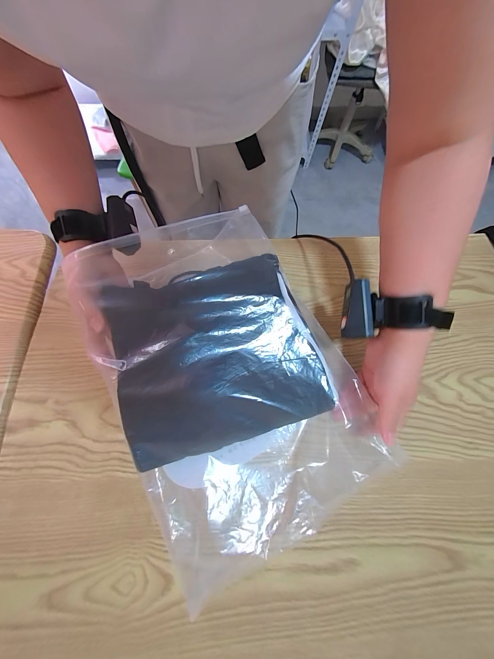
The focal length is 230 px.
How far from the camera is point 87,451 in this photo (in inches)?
11.83

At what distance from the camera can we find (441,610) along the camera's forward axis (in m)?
0.272

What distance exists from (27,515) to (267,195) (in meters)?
0.602

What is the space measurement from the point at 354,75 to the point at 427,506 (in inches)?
62.19

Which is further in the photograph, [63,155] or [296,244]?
[296,244]

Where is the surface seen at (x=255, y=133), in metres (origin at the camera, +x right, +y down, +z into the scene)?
(0.013, -0.289, 0.342)

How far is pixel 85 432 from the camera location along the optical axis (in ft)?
1.013

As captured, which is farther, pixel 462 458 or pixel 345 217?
pixel 345 217

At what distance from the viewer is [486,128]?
7.69 inches

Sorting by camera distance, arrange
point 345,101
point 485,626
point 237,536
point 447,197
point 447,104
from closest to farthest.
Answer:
point 447,104 → point 447,197 → point 237,536 → point 485,626 → point 345,101

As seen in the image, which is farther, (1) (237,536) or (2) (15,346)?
(2) (15,346)

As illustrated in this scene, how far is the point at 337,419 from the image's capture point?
12.27 inches

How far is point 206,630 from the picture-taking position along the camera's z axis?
0.831 feet

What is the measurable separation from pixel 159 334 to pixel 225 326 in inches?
3.18

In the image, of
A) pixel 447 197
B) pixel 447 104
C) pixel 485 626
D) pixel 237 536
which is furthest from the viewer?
pixel 485 626

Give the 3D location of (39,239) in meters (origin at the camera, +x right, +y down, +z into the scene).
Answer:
(-0.344, -0.150, 0.385)

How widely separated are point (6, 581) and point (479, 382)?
2.124ft

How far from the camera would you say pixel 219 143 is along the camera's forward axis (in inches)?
13.69

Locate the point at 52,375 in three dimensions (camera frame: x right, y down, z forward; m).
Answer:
(-0.274, 0.065, 0.328)

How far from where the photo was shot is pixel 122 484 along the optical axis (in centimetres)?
29.2

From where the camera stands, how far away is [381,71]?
99.0 centimetres

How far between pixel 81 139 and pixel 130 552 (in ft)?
1.661

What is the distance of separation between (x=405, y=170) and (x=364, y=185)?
1486mm
